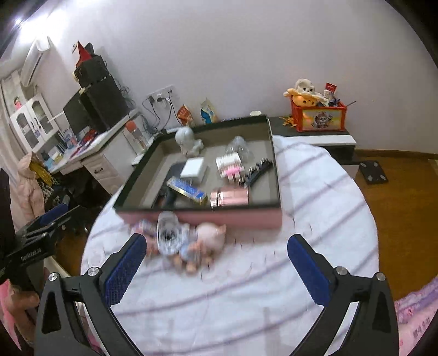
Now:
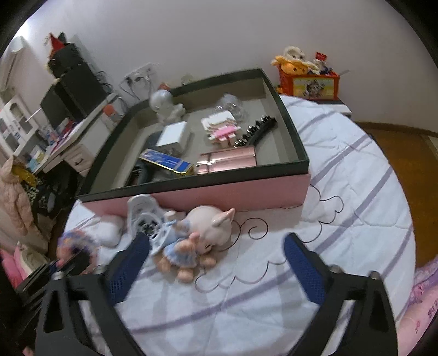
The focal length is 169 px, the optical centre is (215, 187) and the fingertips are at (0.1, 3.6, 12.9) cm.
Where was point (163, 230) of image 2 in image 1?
[179, 237]
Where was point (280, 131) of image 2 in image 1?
[274, 173]
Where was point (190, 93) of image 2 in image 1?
[208, 131]
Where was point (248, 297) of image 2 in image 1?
[235, 287]
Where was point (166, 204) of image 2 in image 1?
[184, 219]
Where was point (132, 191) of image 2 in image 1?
[159, 209]
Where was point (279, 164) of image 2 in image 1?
[261, 204]
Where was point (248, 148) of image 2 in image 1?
[245, 188]
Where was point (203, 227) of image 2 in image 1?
[206, 237]
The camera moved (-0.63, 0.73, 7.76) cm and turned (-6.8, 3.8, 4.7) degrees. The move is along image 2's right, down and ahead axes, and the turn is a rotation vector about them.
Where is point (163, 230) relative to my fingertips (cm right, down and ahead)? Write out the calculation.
In image 1: (179, 237)
Lens distortion: too large to triangulate
Depth ≈ 13.6 cm
Right of the camera ≈ -4.5 cm
Down from the camera ≈ 3.6 cm
From the fingertips = (right, down, depth) - fingertips = (-4.5, 3.6, 13.6) - (0.1, 3.6, 12.9) = (-4.6, 0.0, 0.7) cm
Between the fingers? maybe
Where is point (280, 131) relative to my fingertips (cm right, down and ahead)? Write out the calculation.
In image 1: (274, 173)
Lens distortion: too large to triangulate
Depth ≈ 19.4 cm
Right of the camera ≈ 8.1 cm
Down from the camera ≈ -7.1 cm
From the fingertips = (right, down, depth) - fingertips = (8.1, -7.1, 19.4) - (0.1, 3.6, 12.9) = (8.0, -10.7, 6.5) cm
Between the fingers? no
